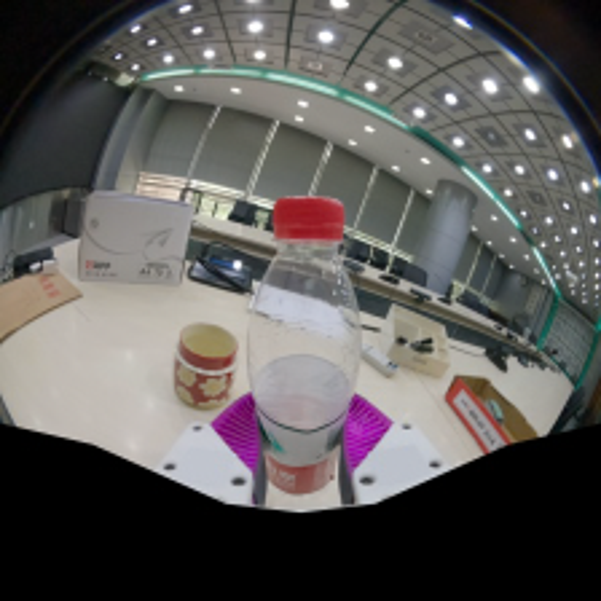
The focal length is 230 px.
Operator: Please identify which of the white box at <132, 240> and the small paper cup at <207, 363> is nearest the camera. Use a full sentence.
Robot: Of the white box at <132, 240> and the small paper cup at <207, 363>, the lower depth value goes to the small paper cup.
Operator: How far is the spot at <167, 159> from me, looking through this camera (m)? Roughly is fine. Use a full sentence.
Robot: Measured from the camera, the spot at <167, 159> is 3.78 m away.
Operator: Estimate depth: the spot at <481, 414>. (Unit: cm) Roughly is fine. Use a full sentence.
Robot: The depth of the spot at <481, 414> is 36 cm.
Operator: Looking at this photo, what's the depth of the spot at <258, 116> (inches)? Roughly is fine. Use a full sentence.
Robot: Measured from the camera, the spot at <258, 116> is 154 in away.
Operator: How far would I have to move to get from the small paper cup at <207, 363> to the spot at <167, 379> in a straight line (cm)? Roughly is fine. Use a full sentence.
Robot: The segment joining the small paper cup at <207, 363> and the spot at <167, 379> has a length of 11 cm.
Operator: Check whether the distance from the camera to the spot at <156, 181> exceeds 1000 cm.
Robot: no
